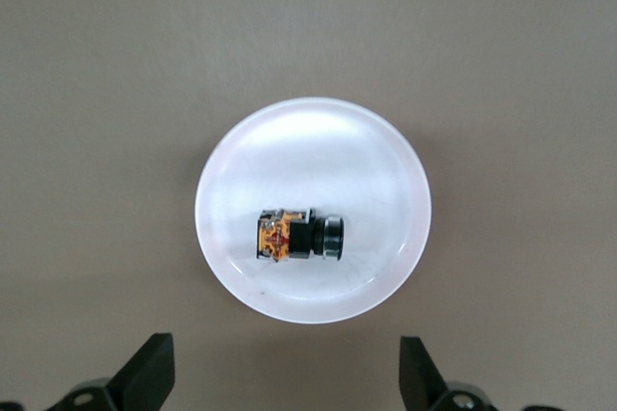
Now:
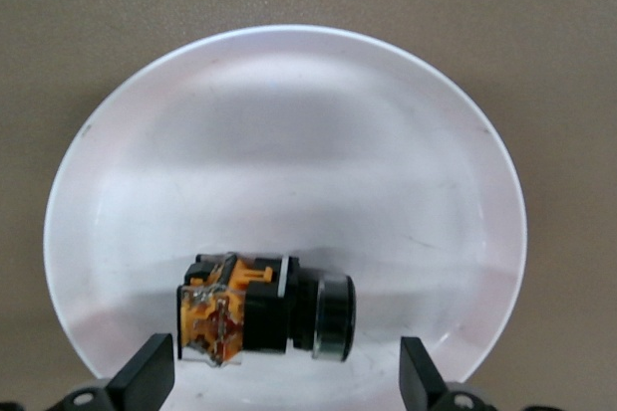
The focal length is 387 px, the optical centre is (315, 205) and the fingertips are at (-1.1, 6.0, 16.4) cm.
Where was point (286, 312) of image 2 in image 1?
[309, 231]
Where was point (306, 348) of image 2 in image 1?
[319, 253]
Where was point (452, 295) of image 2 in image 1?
[398, 230]
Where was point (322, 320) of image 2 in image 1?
[327, 239]
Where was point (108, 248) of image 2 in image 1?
[219, 207]
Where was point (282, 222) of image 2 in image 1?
[306, 192]
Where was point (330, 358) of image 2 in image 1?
[332, 259]
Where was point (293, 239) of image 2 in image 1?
[312, 201]
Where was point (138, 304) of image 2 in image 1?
[231, 236]
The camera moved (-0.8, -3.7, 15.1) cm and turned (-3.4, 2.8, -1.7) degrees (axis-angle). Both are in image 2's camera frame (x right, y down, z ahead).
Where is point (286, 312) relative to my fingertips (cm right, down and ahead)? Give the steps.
Same point in image 1: (309, 231)
Lens distortion: small
With the camera's turn undone = (309, 231) rotated by (3.4, -2.8, 1.7) degrees = (290, 208)
Disparity in y = 208 - 312 = -104 px
Pixels from centre = 208 - 205 = 3 px
Depth = (focal length * move down - pixels from centre * move ahead) / disparity = (387 * (-3.7) - 3 * 15.1) / (-104) = (-1431.9 - 45.3) / (-104) = -1477.2 / (-104) = 14.2 cm
Right of the camera = (x - centre x) * depth / focal length = (286 - 315) * 14.2 / 387 = -1.1 cm
Down from the camera = (y - centre y) * depth / focal length = (312 - 205) * 14.2 / 387 = 3.9 cm
From the fingertips = (right, down, depth) - fingertips = (-1.1, 3.9, 14.2) - (-1.1, 6.0, 16.4) = (0.0, -2.1, -2.2) cm
If I closed now, would that point be between the fingertips? no
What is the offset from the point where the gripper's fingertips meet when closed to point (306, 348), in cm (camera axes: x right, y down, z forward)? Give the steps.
Same point in image 1: (319, 253)
Lens distortion: small
With the camera's turn undone = (319, 253) rotated by (3.4, -2.8, 1.7) degrees = (299, 230)
Disparity in y = 230 - 348 = -118 px
Pixels from centre = 230 - 205 = 25 px
Depth = (focal length * move down - pixels from centre * move ahead) / disparity = (387 * (-3.7) - 25 * 15.1) / (-118) = (-1431.9 - 377.5) / (-118) = -1809.4 / (-118) = 15.3 cm
Right of the camera = (x - centre x) * depth / focal length = (306 - 315) * 15.3 / 387 = -0.4 cm
Down from the camera = (y - centre y) * depth / focal length = (348 - 205) * 15.3 / 387 = 5.7 cm
From the fingertips = (right, down, depth) - fingertips = (-0.4, 5.7, 15.3) - (-1.1, 6.0, 16.4) = (0.7, -0.3, -1.1) cm
If I closed now, would that point be between the fingertips? yes
